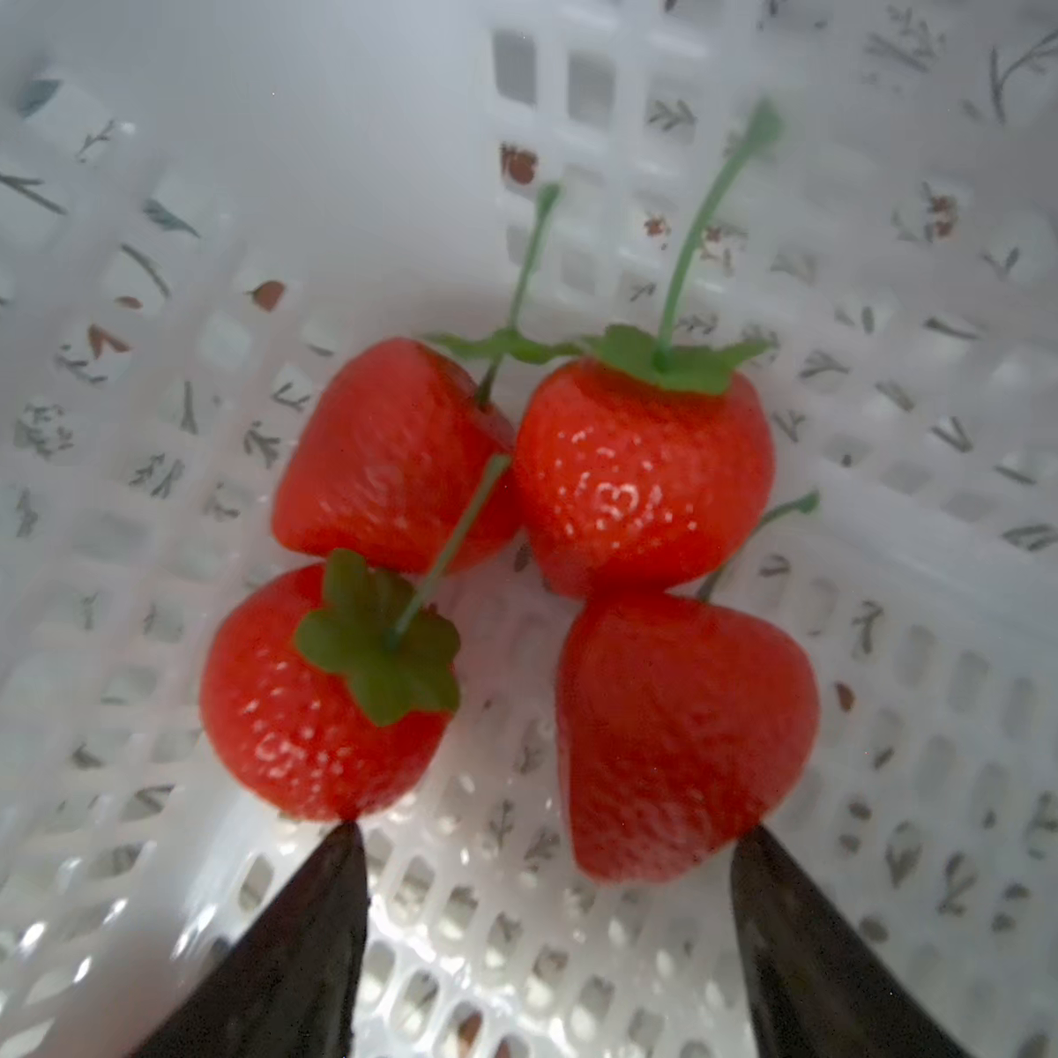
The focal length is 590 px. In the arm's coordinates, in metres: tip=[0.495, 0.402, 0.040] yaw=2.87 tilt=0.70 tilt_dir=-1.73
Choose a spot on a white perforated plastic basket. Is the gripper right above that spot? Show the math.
White perforated plastic basket: pixel (1018, 643)
Going straight down, the gripper lands at: (560, 852)
Error right in the image ≈ 0.084 m
Error up in the image ≈ 0.033 m
Image right, in the arm's axes = (cos(yaw), sin(yaw)) = (cos(2.87), sin(2.87)) = (-0.963, 0.268)
Image up, in the arm's axes = (-sin(yaw), cos(yaw)) = (-0.268, -0.963)
Move = error right × image right + error up × image up = 0.084 × (-0.963, 0.268) + 0.033 × (-0.268, -0.963) = (-0.090, -0.009) m
Target = tip + move = (0.495, 0.402) + (-0.090, -0.009) = (0.405, 0.393) m
Length of the move = √((-0.090)² + (-0.009)²) = 0.090 m
Lined up (within 0.02 m)? 0.090 ≥ 0.02, so no
